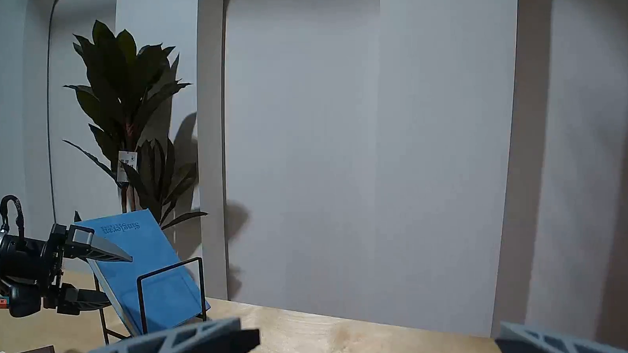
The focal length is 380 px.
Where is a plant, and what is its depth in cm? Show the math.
Location: (158, 181)
Opposite edges: (138, 196), (197, 167)
Size in the image = √((197 − 138)² + (196 − 167)²) = 66 px
Actual size ≈ 27.6 cm
Depth = focal length × actual size ÷ size in the image = 380 × 27.6 ÷ 66 = 158.9 cm
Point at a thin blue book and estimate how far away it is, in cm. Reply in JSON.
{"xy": [172, 301], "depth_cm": 59.7}
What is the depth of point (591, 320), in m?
1.564
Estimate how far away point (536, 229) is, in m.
1.558
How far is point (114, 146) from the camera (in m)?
1.445
